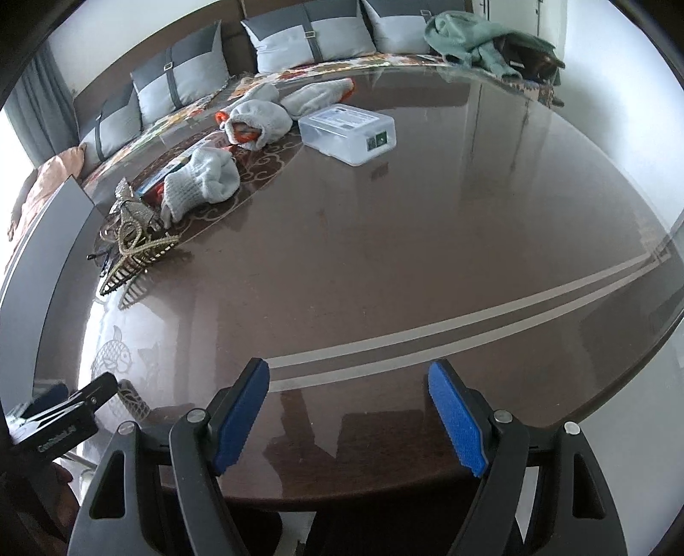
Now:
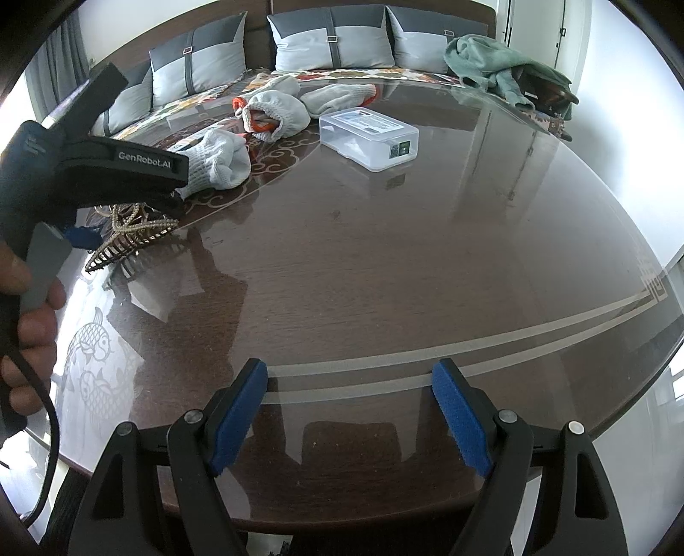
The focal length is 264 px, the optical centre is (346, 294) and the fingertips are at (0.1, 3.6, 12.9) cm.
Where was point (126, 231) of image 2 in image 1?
[133, 253]
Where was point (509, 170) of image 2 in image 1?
[507, 141]
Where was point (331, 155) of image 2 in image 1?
[315, 154]
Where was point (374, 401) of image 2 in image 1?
[363, 382]
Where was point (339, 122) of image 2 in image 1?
[317, 123]
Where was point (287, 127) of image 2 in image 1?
[270, 133]
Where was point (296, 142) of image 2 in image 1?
[281, 146]
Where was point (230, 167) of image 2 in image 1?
[219, 181]
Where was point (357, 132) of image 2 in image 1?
[334, 131]
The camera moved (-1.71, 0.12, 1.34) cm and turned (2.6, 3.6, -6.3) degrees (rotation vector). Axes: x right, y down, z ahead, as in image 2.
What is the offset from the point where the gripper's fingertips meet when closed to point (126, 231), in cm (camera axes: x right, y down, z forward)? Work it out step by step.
Same point in image 1: (133, 253)
Lens distortion: too large to triangulate
Depth by eye ≈ 15.1 cm
Right of the camera ≈ -17.6 cm
Down from the camera ≈ -5.0 cm
Offset = (right, down, depth) - fingertips = (-17.6, -5.0, 15.1) - (0.1, 3.6, 12.9) = (-17.7, -8.6, 2.2) cm
Between the fingers? no
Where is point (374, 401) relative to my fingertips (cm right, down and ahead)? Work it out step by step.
Same point in image 1: (363, 382)
Lens distortion: small
With the camera's turn undone = (363, 382) rotated by (-2.6, -3.6, 6.3) degrees = (336, 396)
Parallax in x = 336 - 374 = -38 px
Pixels from centre = 336 - 346 = -10 px
Depth = (focal length * move right - pixels from centre * move ahead) / parallax = (264 * (-1.71) - (-10) * 1.34) / (-38) = (-451.44 - (-13.4)) / (-38) = -438.04 / (-38) = 11.5 cm
Right of the camera ≈ 1.3 cm
Down from the camera ≈ 5.0 cm
Offset = (right, down, depth) - fingertips = (1.3, 5.0, 11.5) - (0.1, 3.6, 12.9) = (1.2, 1.4, -1.4) cm
Between the fingers? yes
